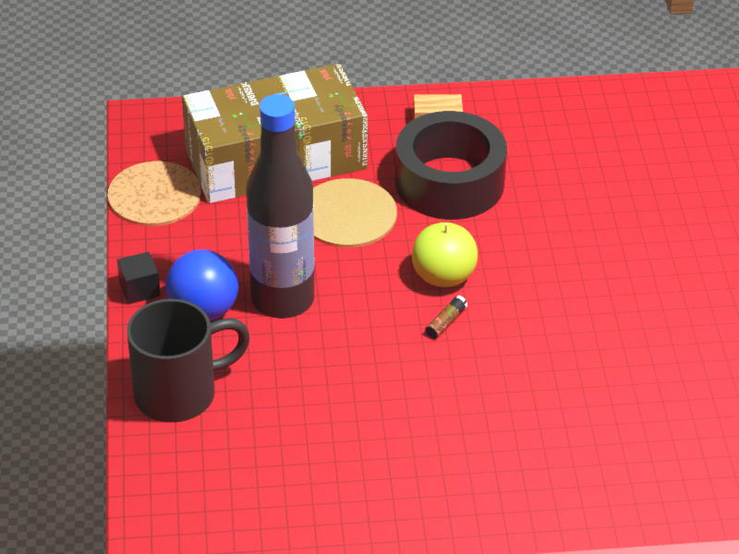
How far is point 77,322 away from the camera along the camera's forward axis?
2.73m

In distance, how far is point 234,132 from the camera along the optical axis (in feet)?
6.47

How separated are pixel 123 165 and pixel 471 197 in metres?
0.35

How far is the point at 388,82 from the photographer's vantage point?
10.181 feet

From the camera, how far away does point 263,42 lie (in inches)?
124.92

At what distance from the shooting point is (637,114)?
6.912 feet

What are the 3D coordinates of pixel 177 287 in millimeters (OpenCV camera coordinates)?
(-174, 10, 1846)

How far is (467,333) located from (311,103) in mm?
296

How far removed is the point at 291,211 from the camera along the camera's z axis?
179.9 centimetres

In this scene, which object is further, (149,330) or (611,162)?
(611,162)

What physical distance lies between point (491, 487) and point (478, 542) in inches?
2.44

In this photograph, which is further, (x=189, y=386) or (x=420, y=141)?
(x=420, y=141)

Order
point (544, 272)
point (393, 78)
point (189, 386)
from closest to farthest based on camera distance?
point (189, 386) → point (544, 272) → point (393, 78)

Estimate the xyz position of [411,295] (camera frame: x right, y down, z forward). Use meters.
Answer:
(0.040, 0.017, 1.914)

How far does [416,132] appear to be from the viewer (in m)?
2.01

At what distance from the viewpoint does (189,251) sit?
1.87 metres

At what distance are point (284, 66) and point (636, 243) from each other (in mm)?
1260
